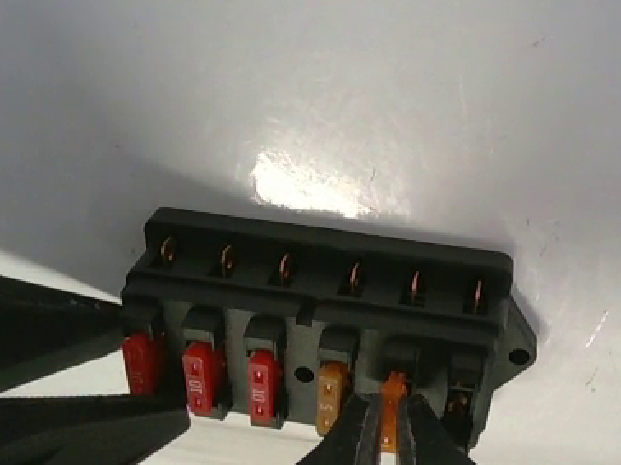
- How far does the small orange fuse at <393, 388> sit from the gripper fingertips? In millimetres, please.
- 7 mm from the fingertips.
